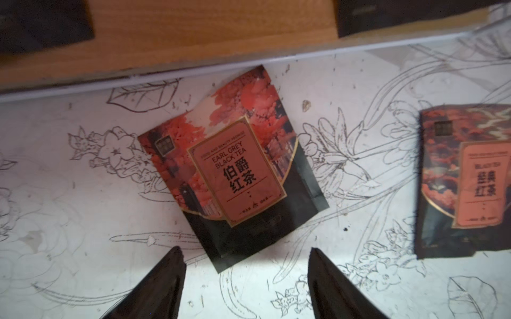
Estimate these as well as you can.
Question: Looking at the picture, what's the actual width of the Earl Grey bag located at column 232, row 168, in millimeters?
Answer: 77 millimeters

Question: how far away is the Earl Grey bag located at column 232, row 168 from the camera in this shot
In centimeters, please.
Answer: 10.2 centimeters

